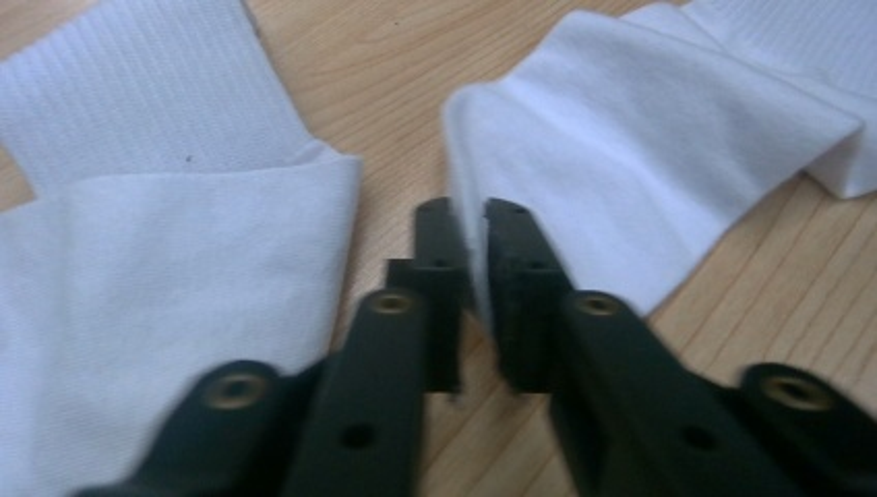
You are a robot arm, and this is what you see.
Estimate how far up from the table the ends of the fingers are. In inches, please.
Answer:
0.6 in.
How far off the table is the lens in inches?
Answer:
4.7 in.
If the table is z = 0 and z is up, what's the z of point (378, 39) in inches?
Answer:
0.0 in.
